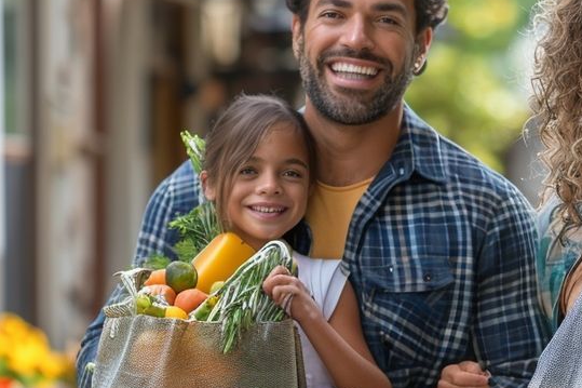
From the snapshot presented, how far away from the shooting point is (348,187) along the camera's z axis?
6657mm

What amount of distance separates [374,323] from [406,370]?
11cm

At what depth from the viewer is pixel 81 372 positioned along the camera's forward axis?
252 inches

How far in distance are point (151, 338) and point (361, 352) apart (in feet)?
2.41

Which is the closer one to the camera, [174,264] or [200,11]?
[174,264]

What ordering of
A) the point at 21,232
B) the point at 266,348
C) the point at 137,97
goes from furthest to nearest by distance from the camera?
the point at 137,97, the point at 21,232, the point at 266,348

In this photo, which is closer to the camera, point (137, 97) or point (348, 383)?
point (348, 383)

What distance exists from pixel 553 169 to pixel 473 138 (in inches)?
1501

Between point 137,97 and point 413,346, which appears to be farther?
point 137,97

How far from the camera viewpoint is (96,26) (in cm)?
2177

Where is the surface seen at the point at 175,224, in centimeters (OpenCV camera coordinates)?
(-22, 6, 641)

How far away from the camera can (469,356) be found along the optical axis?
21.5ft

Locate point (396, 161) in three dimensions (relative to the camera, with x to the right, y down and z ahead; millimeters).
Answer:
(207, -63, 6635)

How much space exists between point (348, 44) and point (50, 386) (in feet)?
32.0

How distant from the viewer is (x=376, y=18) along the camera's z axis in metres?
6.45

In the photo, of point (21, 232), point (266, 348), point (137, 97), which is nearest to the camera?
point (266, 348)

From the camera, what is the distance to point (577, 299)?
572 centimetres

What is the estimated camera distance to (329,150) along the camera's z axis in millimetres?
6663

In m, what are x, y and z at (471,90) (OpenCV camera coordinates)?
(2.32, -1.33, 43.60)

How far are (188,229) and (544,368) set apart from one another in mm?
1020

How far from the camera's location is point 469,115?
43.5m

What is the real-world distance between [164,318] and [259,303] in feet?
0.54

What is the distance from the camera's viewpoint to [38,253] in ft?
65.9
